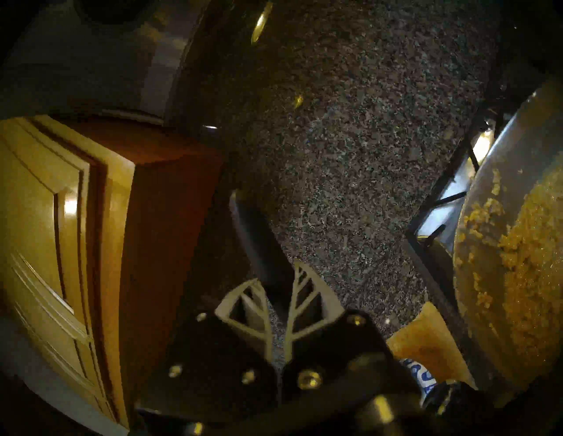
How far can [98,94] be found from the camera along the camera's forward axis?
324mm

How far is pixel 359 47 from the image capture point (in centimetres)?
38.3

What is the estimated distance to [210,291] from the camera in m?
0.65

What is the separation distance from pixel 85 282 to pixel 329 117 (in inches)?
22.20

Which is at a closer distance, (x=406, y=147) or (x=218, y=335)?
(x=218, y=335)

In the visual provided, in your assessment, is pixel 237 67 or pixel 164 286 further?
pixel 164 286

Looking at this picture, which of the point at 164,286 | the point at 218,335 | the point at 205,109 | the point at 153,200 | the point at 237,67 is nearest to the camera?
the point at 218,335

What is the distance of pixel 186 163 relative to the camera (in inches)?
14.15

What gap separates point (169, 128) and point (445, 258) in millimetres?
612

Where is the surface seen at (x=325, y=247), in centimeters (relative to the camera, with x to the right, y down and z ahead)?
(12.0, 7.9, 53.1)

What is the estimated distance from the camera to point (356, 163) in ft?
1.50

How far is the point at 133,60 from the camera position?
1.152ft

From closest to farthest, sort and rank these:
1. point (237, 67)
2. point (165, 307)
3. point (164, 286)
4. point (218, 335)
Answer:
point (218, 335), point (237, 67), point (164, 286), point (165, 307)

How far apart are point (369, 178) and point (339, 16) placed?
350 mm

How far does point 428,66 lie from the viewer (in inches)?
14.37

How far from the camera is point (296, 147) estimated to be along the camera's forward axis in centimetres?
47.0

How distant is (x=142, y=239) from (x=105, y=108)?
0.27m

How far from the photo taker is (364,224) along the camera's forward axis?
49.4cm

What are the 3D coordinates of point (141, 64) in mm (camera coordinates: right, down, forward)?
(-278, -310, 373)

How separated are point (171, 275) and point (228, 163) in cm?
32.2

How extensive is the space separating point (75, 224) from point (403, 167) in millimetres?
609

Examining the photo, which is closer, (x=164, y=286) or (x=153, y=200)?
(x=153, y=200)

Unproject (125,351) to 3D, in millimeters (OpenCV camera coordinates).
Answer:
(-361, 319, 431)
